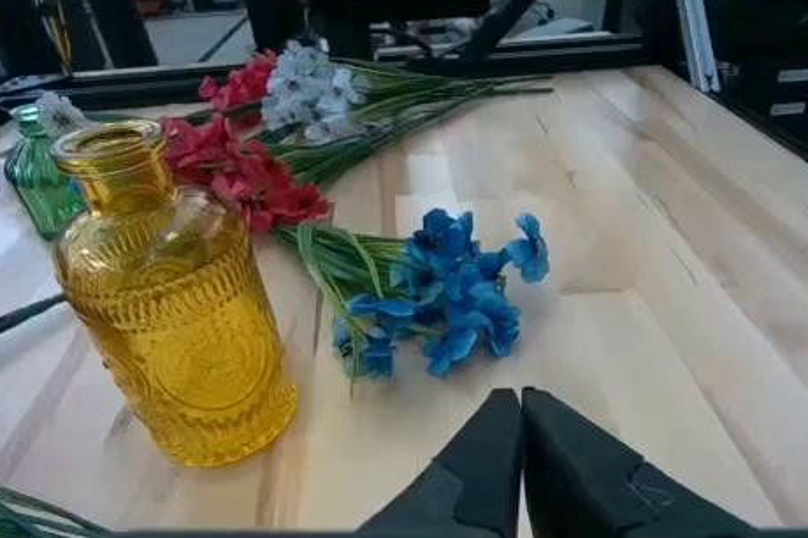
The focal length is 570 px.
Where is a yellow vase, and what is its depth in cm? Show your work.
Position in the image: (176, 308)
Edge pixels: (90, 129), (253, 455)
Size in the image = sqrt((253 - 90)**2 + (455 - 129)**2) = 364 px
Actual size ~ 13.3 cm
Depth = focal length * actual size / size in the image = 570 * 13.3 / 364 = 20.8 cm
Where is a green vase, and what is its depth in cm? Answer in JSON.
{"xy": [34, 167], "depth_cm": 37.3}
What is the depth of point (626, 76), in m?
0.633
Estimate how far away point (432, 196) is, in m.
0.420
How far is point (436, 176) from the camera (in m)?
0.444
